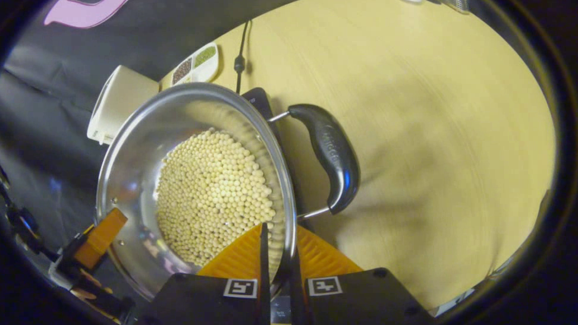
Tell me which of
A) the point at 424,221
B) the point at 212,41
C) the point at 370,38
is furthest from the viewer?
the point at 212,41

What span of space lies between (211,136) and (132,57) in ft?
1.47

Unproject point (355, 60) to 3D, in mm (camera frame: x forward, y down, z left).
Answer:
(241, -175, -107)

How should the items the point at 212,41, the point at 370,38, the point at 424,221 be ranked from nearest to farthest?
the point at 424,221
the point at 370,38
the point at 212,41

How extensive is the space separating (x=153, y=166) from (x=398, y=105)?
1.123 ft

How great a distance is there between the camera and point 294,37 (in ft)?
0.95

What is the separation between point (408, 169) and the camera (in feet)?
0.64

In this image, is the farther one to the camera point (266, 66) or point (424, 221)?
point (266, 66)

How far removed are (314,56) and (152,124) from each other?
26.9 centimetres

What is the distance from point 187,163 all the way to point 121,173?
0.11 meters

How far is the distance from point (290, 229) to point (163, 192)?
203mm

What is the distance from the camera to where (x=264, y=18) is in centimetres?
33.7

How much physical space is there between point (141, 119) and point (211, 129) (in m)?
0.09

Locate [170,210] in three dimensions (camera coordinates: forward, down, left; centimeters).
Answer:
(21.0, 7.6, 15.5)

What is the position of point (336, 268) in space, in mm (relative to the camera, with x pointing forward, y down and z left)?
(86, 65, -27)

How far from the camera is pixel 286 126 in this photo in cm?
26.1

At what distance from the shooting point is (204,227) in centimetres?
19.4

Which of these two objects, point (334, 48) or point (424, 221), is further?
point (334, 48)

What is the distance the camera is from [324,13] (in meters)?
0.28

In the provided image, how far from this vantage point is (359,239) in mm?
201

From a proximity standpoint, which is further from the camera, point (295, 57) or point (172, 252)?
point (295, 57)

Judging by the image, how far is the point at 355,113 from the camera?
0.23 metres

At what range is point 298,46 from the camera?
283mm
